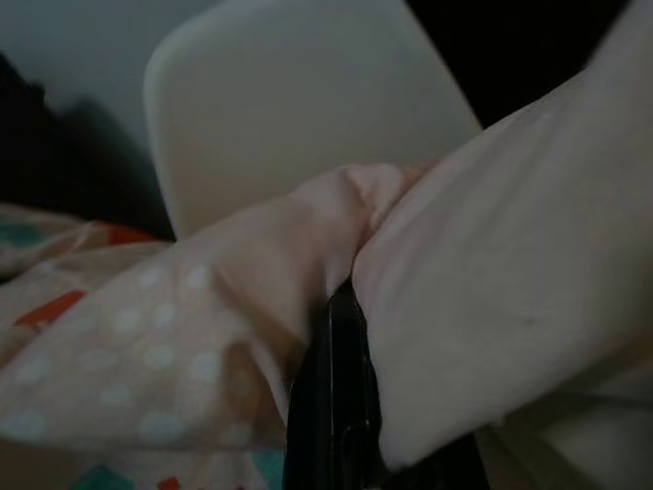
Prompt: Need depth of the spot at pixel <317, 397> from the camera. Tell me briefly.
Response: In camera coordinates, the spot at pixel <317, 397> has a depth of 6.9 cm.

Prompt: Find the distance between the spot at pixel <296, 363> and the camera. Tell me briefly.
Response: The spot at pixel <296, 363> appears at a camera distance of 8.3 cm.

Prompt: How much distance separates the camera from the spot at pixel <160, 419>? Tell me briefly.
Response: The estimated depth of the spot at pixel <160, 419> from the camera is 6.9 cm.

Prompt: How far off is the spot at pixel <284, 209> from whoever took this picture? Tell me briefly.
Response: The range from the camera to the spot at pixel <284, 209> is 10.5 cm.

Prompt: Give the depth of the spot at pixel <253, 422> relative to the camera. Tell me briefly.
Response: The camera is separated from the spot at pixel <253, 422> by 7.6 cm.

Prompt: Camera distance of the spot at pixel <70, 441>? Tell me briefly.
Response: The spot at pixel <70, 441> sits 6.9 cm from the camera.

